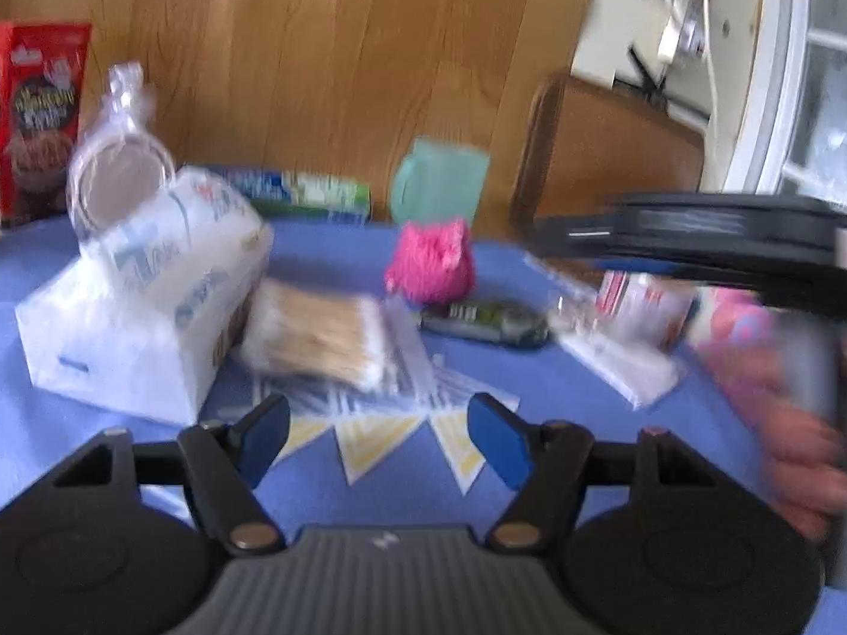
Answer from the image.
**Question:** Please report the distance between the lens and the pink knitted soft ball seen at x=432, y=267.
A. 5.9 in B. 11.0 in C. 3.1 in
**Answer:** B

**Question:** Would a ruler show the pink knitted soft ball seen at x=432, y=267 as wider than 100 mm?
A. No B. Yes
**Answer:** A

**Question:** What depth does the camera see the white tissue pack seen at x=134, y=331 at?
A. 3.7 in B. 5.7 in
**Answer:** B

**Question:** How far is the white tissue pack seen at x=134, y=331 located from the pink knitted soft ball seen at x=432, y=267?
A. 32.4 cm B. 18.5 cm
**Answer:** B

